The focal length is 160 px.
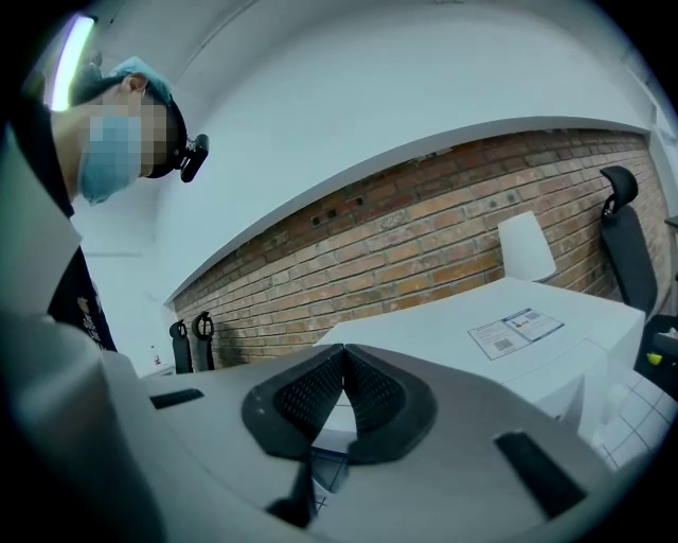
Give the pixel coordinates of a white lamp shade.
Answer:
(528, 245)

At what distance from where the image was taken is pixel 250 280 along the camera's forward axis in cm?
81.5

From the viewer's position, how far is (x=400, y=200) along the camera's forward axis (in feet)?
1.72

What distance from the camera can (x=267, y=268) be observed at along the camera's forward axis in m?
0.76

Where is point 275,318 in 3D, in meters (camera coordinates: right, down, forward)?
(-0.333, 0.262, 0.754)

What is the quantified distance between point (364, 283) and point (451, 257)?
1.035 feet

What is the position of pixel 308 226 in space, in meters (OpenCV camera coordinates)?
(-0.141, -0.171, 0.660)

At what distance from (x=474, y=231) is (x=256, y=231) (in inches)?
34.17

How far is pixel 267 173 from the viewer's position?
1.836 ft

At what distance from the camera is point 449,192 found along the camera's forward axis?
1.509 ft

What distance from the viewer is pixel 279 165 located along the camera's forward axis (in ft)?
1.76

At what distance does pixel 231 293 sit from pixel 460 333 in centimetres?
112.7

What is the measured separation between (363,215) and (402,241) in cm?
16.7

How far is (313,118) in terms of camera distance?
0.48 meters

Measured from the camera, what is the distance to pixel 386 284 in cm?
55.5

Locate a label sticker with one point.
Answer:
[514,327]

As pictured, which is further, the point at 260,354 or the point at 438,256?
the point at 260,354

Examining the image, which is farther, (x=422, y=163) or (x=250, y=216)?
(x=250, y=216)

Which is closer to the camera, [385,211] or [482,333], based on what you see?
[482,333]
